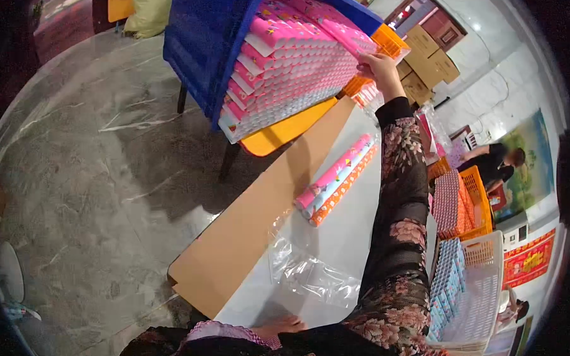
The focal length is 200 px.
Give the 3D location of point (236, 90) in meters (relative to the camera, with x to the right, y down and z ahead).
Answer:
(-0.100, -0.186, 0.376)

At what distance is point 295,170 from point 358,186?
219 mm

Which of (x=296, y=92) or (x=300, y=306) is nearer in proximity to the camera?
(x=300, y=306)

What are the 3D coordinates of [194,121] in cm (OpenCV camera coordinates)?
(-49.4, -31.4, 95.6)

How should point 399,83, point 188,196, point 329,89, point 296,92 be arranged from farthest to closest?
point 188,196 > point 329,89 > point 296,92 > point 399,83

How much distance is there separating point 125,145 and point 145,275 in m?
0.647

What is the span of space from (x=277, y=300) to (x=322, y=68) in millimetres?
618

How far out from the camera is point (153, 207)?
703 mm

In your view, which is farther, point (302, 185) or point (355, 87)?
point (355, 87)

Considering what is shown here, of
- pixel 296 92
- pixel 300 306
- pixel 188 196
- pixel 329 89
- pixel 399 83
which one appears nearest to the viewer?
pixel 399 83

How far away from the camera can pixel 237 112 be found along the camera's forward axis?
42.1 cm

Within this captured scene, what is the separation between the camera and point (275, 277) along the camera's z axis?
409 mm

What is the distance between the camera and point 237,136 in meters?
0.500

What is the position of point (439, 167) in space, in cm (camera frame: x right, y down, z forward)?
(173.3, -11.7, 168.3)

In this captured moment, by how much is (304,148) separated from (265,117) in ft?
0.469

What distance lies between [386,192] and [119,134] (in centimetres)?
116.9

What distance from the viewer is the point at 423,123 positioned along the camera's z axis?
62.59 inches

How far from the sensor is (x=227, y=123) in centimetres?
46.6

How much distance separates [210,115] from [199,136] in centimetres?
53.0

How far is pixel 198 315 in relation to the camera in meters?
0.322

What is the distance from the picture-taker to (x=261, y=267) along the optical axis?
0.405 metres

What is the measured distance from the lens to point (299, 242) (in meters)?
0.472

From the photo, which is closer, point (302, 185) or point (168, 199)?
point (302, 185)
